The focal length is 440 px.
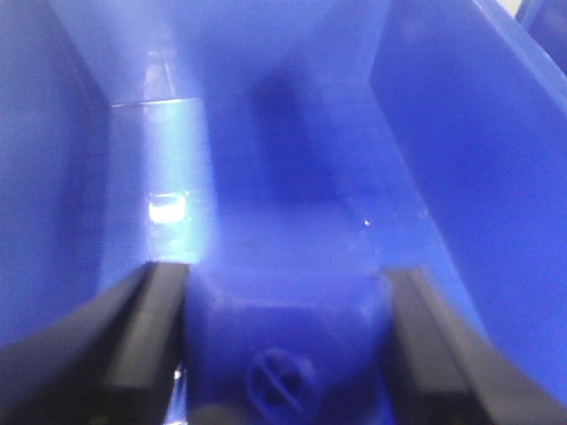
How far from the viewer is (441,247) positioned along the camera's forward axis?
36.9cm

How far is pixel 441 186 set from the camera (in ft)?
1.208

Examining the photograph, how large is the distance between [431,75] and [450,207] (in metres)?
0.110

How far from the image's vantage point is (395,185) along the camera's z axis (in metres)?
0.411

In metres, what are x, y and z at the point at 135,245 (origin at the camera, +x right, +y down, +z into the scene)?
(-0.115, 0.044, 0.366)

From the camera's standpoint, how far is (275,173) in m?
0.418

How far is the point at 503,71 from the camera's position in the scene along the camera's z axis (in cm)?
28.3

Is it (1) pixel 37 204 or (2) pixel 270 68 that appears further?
(2) pixel 270 68

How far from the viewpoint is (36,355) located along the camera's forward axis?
2.71 inches

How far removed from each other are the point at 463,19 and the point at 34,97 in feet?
1.037

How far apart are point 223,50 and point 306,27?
0.085 m

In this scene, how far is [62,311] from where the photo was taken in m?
0.314

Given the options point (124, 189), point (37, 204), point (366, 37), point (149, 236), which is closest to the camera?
point (37, 204)

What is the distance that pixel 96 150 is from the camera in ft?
1.387

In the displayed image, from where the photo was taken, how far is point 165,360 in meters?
0.084

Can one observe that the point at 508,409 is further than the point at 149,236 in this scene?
No

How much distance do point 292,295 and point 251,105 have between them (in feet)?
1.318

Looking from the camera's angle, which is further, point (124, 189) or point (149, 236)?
point (124, 189)

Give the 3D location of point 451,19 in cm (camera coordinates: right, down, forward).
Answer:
(13.4, -13.1, 33.2)

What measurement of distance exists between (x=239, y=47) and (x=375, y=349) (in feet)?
1.292

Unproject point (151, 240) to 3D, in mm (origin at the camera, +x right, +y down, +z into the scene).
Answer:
(-102, 40, 370)

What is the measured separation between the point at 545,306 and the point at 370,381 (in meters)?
0.235

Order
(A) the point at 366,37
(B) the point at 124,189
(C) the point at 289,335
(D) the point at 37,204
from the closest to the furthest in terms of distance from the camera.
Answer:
(C) the point at 289,335, (D) the point at 37,204, (B) the point at 124,189, (A) the point at 366,37
